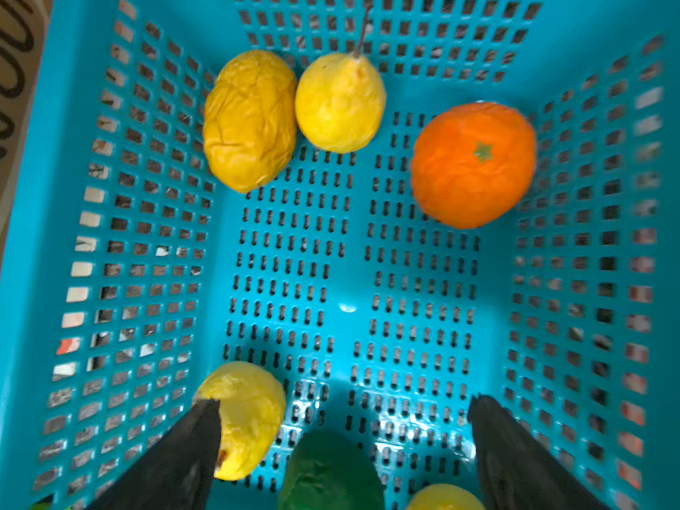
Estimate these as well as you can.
The gap from the gripper tips to the lemon near column 246, row 419 is around 9.4 centimeters.
In the tool frame, the green fruit near column 331, row 475 is offset from the fingertips by 0.6 centimeters to the left, 8.3 centimeters down and 2.7 centimeters forward.
